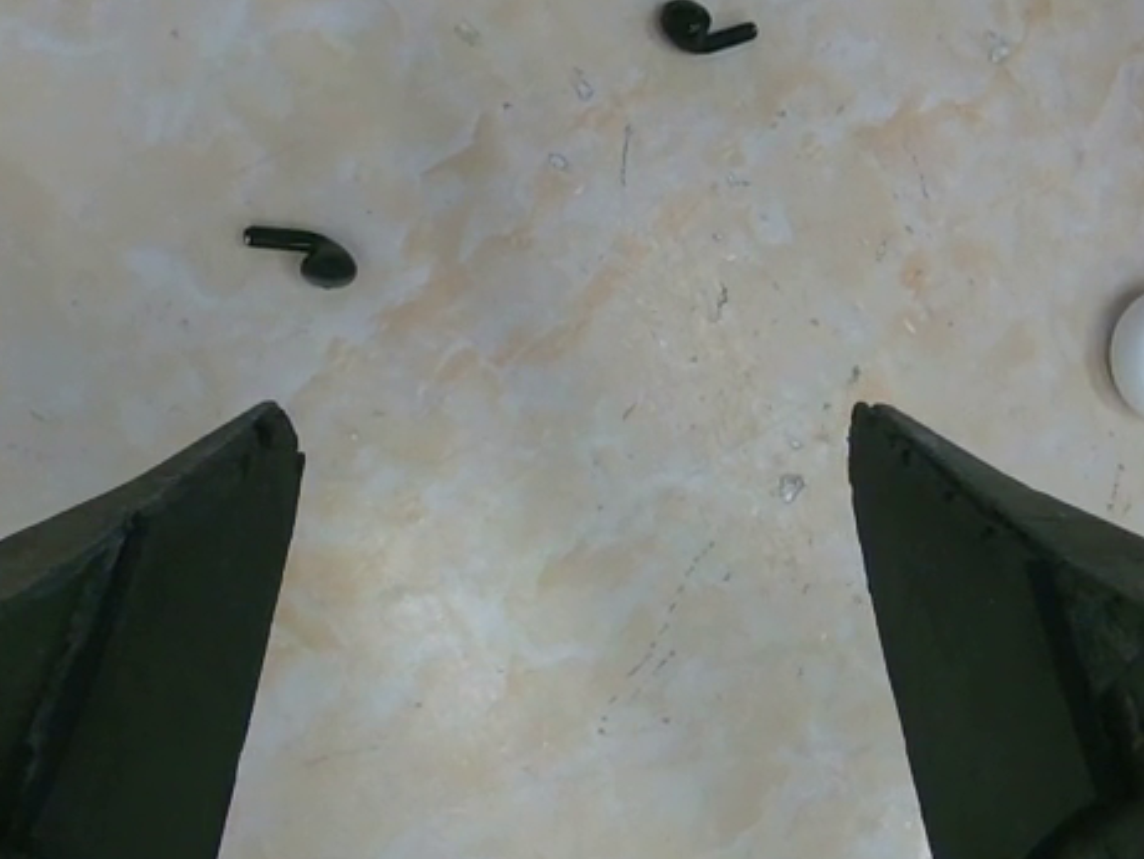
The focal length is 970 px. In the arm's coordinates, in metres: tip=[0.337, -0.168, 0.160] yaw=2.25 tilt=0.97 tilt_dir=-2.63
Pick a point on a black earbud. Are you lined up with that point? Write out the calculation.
Black earbud: at (328, 266)
Where the gripper would land, going straight down: (470, 409)
Offset right in the picture ≈ -0.042 m
Offset up in the picture ≈ 0.040 m
Picture right, in the arm's axes = (cos(yaw), sin(yaw)) = (cos(2.25), sin(2.25)) = (-0.628, 0.778)
Picture up, in the arm's axes = (-sin(yaw), cos(yaw)) = (-0.778, -0.628)
Move = offset right × picture right + offset up × picture up = -0.042 × (-0.628, 0.778) + 0.040 × (-0.778, -0.628) = (-0.005, -0.058) m
New position = tip + move = (0.337, -0.168) + (-0.005, -0.058) = (0.332, -0.226) m
Length of the move = √((-0.005)² + (-0.058)²) = 0.058 m
Lined up (within 0.02 m)? 0.058 ≥ 0.02, so no
